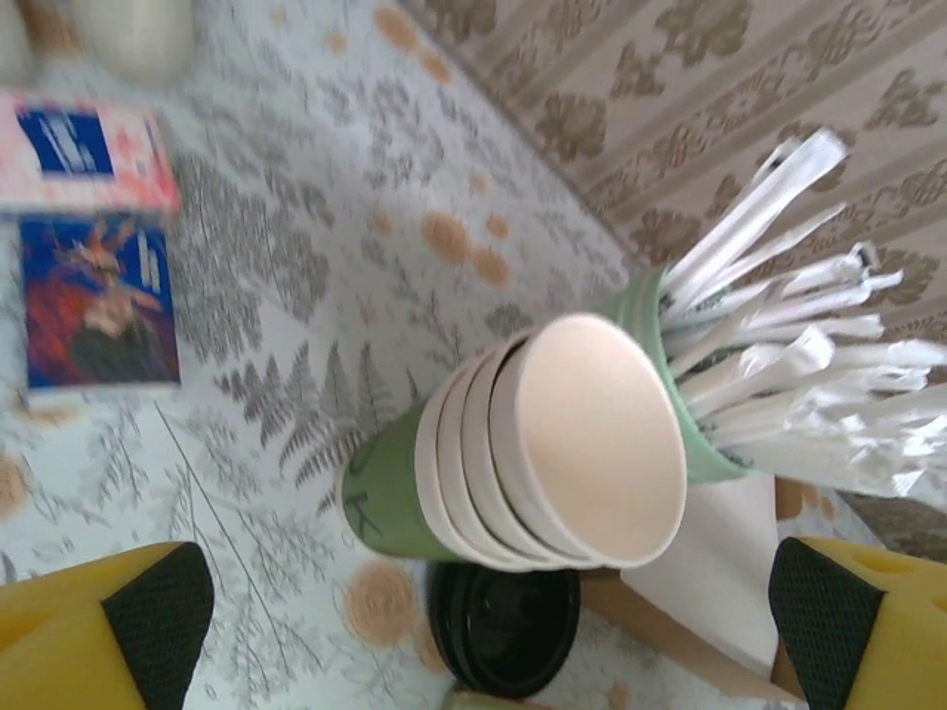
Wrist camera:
Sliding the black lid located at (505, 627) over to the crammed pale green holder located at (632, 306) would move it in the image in this vertical direction: up.
Decreasing the gripper's distance from the black lid located at (505, 627) requires a lateral move to the right.
Horizontally, the gripper falls on this side of the crammed pale green holder located at (632, 306) in the photo: left
